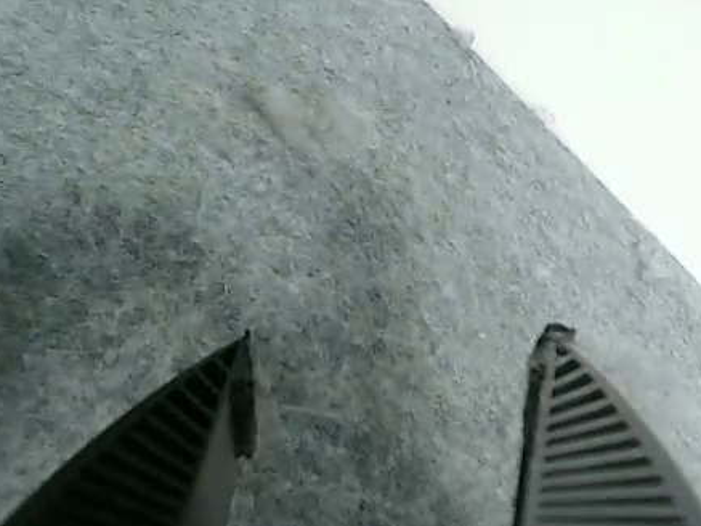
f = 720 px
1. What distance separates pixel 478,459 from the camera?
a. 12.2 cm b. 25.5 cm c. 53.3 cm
b.
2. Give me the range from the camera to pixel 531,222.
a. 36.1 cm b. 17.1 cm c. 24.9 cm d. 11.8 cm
a.
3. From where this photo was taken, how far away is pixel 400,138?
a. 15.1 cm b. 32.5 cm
b.
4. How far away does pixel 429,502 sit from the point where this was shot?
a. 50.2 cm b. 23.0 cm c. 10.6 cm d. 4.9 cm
b.
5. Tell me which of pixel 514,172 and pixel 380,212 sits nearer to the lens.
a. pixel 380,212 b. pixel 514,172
a.
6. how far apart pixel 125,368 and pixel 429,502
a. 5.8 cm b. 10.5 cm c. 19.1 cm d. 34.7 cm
b.
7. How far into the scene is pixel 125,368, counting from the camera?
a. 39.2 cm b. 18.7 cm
b.
